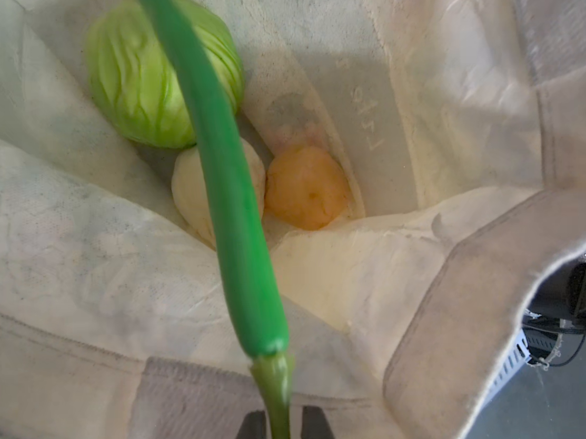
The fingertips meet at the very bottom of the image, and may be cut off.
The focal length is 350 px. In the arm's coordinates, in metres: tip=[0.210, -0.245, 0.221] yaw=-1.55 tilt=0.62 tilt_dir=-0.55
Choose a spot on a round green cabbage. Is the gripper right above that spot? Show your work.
Round green cabbage: at (130, 78)
Where the gripper would land: (184, 308)
Gap right in the image ≈ -0.041 m
Gap up in the image ≈ 0.137 m
Image right, in the arm's axes = (cos(yaw), sin(yaw)) = (cos(-1.55), sin(-1.55)) = (0.021, -1.000)
Image up, in the arm's axes = (-sin(yaw), cos(yaw)) = (1.000, 0.021)
Move = gap right × image right + gap up × image up = -0.041 × (0.021, -1.000) + 0.137 × (1.000, 0.021) = (0.136, 0.044) m
New position = tip + move = (0.210, -0.245) + (0.136, 0.044) = (0.346, -0.201) m
Length of the move = √(0.136² + 0.044²) = 0.143 m
Lined up (within 0.02 m)? 0.143 ≥ 0.02, so no
